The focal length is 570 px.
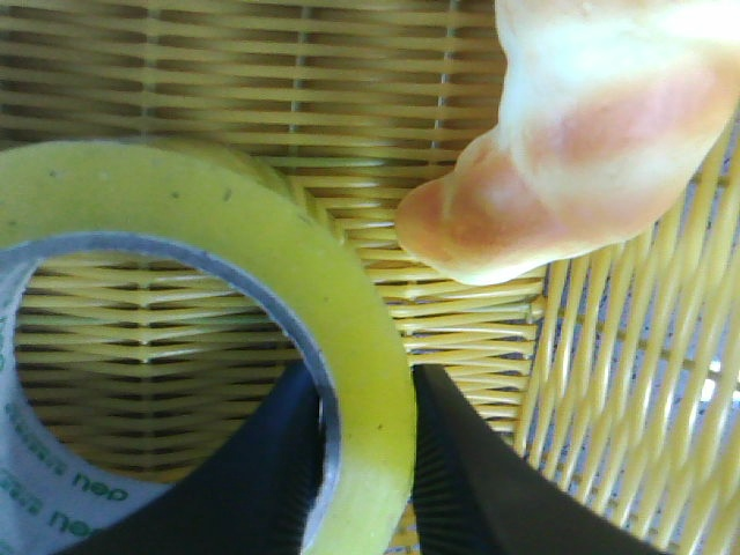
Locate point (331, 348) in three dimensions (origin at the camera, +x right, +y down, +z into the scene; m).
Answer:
(-0.006, 0.015, 0.099)

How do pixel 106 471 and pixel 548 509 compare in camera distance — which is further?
pixel 106 471

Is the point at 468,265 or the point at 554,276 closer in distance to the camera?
the point at 468,265

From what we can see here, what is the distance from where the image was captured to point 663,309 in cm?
14.0

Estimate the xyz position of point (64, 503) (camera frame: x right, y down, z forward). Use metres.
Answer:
(-0.069, 0.055, 0.132)

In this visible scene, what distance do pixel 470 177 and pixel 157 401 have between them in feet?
0.325

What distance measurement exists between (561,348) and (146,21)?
5.31 inches

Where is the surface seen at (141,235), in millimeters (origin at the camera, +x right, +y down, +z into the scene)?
(-37, -5, 93)

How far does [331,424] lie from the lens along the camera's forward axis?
102 millimetres

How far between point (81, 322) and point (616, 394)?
13.8cm

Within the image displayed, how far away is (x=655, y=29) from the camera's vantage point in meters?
0.100

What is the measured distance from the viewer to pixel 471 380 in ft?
0.556

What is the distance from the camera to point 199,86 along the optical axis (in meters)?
0.133

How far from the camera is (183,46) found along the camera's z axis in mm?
130

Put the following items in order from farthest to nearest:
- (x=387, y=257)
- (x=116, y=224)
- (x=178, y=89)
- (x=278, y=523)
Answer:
(x=387, y=257), (x=178, y=89), (x=116, y=224), (x=278, y=523)

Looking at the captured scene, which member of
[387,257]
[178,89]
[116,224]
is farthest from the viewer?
[387,257]

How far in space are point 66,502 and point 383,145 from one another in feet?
0.373

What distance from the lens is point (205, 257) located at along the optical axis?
9.5 cm

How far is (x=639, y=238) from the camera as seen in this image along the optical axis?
5.61 inches

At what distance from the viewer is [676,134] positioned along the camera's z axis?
110 mm

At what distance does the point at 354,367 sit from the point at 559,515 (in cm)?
4.3

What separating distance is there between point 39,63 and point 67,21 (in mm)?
11

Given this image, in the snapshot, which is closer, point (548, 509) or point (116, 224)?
point (548, 509)
